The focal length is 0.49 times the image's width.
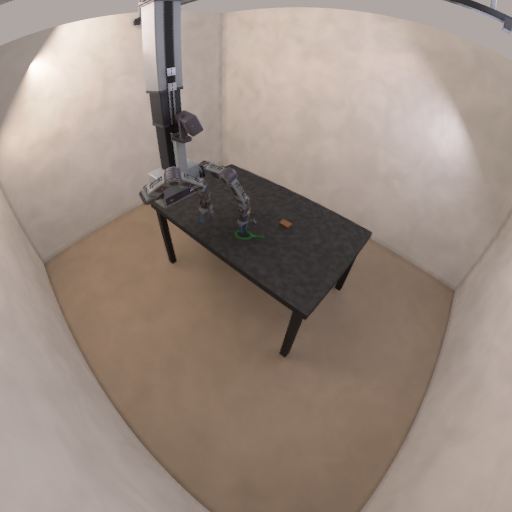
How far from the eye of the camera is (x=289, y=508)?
1.070m

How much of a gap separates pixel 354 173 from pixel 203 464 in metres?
3.119

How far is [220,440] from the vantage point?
1421 mm

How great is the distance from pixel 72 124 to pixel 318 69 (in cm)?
272.2

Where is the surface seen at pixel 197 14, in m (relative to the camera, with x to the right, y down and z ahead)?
(-0.745, -3.075, 2.119)

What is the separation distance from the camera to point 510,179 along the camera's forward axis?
1417 mm

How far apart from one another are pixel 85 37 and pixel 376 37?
286.9 cm

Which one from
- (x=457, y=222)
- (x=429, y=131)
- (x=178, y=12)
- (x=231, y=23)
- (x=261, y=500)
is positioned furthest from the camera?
(x=231, y=23)

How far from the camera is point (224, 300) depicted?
89.19 inches

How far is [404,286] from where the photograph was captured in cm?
245.3

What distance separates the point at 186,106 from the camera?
116.28 inches

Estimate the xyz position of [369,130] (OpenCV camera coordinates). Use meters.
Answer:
(1.191, -1.317, 2.252)

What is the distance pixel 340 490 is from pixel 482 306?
71.51 inches

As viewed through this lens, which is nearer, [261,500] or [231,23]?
[261,500]

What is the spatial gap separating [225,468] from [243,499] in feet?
0.867

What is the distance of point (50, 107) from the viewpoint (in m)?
1.637

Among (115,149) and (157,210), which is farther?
(115,149)

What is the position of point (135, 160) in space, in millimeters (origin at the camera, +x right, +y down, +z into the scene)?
(-1548, -1227, 2845)

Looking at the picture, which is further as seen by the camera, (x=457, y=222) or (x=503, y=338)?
(x=457, y=222)

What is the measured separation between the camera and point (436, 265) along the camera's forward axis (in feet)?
8.109

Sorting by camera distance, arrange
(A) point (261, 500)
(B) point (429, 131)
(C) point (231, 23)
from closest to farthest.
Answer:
(A) point (261, 500), (B) point (429, 131), (C) point (231, 23)

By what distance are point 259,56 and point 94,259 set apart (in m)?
3.187

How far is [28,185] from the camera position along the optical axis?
1.859 metres
